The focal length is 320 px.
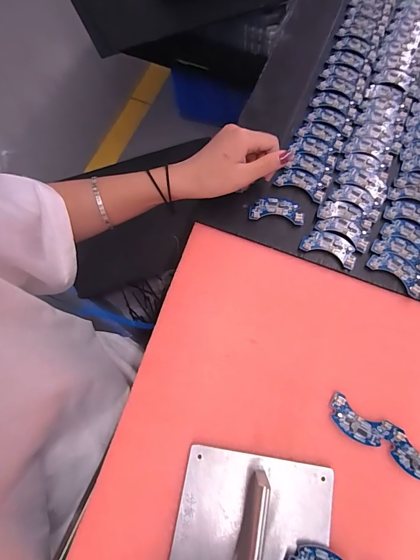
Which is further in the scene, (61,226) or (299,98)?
(299,98)

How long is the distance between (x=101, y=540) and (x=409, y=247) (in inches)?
17.39

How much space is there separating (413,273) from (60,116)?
1.878 metres

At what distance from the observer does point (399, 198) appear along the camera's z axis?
0.383 metres

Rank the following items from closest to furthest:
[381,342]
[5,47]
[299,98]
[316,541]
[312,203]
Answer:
1. [316,541]
2. [381,342]
3. [312,203]
4. [299,98]
5. [5,47]

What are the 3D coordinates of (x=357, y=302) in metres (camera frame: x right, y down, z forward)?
(0.169, 0.026, 0.352)

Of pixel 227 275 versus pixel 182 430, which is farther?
pixel 227 275

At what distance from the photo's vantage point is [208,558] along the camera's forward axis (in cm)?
28.6

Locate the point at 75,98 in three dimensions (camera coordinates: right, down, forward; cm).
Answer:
(-66.5, -90.9, 170.5)

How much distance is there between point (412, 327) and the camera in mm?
340

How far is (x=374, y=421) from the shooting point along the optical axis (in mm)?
307

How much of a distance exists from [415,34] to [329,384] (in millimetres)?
536

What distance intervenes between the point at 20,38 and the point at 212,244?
194.0cm

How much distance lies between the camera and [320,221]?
1.239 feet

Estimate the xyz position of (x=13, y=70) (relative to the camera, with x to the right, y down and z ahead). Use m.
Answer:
(-0.945, -1.014, 1.680)

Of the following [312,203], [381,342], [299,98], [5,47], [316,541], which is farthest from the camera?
[5,47]

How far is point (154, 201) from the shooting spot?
1.219 feet

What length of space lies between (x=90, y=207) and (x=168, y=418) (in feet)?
0.817

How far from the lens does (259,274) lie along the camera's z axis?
0.375 meters

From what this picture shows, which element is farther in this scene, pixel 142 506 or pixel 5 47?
pixel 5 47

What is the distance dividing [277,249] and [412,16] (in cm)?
45.4

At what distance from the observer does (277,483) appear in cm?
29.3

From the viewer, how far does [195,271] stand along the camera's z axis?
1.256 feet
